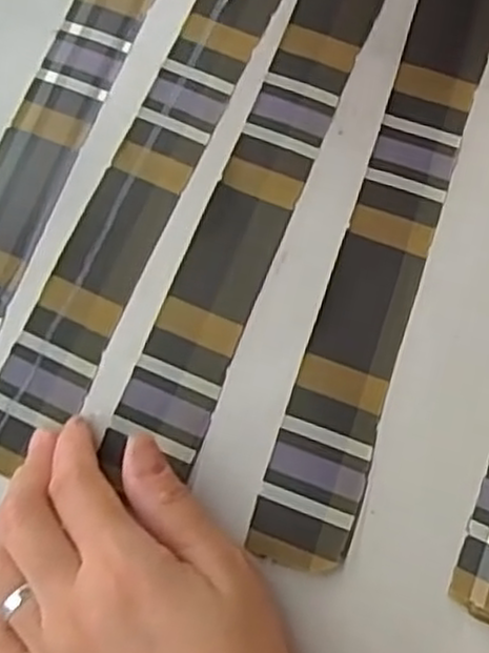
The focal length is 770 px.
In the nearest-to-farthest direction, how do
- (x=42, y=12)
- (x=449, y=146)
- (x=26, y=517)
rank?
1. (x=26, y=517)
2. (x=449, y=146)
3. (x=42, y=12)

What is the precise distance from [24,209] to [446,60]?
0.640ft

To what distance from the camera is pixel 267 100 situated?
33.3 centimetres

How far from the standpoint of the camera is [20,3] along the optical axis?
0.36 meters

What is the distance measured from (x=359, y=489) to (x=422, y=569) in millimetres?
36

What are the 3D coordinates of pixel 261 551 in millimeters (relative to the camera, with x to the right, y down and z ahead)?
(7, 82, 293)

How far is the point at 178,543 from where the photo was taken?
0.27 m

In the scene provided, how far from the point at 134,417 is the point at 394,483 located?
10.5cm

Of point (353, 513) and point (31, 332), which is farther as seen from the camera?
point (31, 332)

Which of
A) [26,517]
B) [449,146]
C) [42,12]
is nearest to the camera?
[26,517]

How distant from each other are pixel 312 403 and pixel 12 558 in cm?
11.6

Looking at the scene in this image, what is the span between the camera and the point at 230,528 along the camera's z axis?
296 millimetres

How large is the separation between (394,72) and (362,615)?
0.726 ft

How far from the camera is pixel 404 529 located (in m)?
0.29

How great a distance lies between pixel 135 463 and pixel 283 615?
0.246 feet

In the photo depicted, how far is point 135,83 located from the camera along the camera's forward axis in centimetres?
34.3

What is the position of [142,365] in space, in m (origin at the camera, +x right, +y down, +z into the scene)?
(-0.040, 0.015, 0.318)

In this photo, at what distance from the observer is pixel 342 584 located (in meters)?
0.29

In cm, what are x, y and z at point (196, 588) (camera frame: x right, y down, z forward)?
(-1.5, 8.4, 25.9)

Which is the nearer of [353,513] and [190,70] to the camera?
[353,513]

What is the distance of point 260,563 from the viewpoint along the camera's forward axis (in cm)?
29.4

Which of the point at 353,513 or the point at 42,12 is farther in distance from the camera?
the point at 42,12

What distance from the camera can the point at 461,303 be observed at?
0.989 ft
